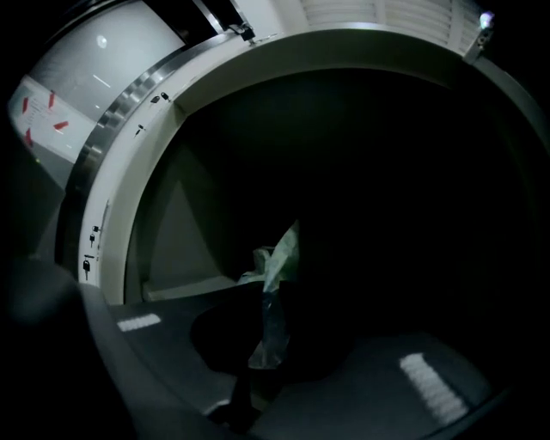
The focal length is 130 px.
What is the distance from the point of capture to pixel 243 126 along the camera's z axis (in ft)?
0.341

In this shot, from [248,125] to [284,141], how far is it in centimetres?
3.6

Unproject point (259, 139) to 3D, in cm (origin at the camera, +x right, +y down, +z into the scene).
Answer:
(-1.6, -7.6, 11.4)

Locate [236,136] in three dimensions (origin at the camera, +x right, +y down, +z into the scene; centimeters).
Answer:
(-4.0, -8.4, 11.6)

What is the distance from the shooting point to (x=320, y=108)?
0.232ft

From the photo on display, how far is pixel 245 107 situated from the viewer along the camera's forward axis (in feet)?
0.279

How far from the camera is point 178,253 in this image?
0.440ft

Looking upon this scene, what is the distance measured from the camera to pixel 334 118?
0.241ft

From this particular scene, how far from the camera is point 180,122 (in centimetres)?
9.9

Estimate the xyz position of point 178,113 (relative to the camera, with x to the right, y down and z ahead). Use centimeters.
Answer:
(-10.1, -10.8, 9.3)

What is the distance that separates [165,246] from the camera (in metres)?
0.117

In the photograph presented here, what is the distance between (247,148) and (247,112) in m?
0.043

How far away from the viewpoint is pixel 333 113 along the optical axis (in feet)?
0.231

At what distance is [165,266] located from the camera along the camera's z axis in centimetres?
11.8

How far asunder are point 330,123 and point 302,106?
0.024m
